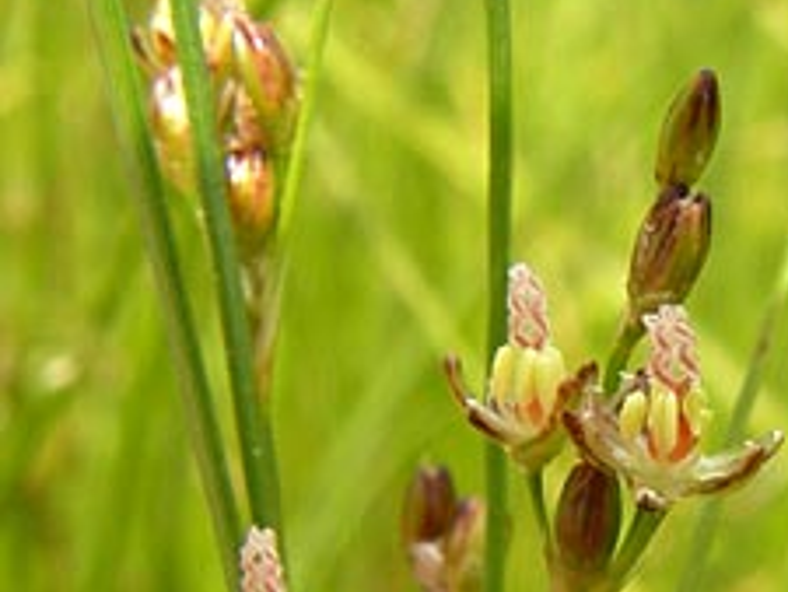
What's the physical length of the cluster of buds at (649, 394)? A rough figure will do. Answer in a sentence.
A ruler laid along the cluster of buds at (649, 394) would read about 16 mm.
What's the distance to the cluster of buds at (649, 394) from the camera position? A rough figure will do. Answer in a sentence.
Looking through the camera, the cluster of buds at (649, 394) is about 107 mm away.
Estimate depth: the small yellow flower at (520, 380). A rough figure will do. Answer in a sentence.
Looking through the camera, the small yellow flower at (520, 380) is about 109 mm away.
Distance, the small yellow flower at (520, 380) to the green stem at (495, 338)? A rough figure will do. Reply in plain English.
Straight-line distance, the small yellow flower at (520, 380) to the green stem at (495, 338): 9 mm.
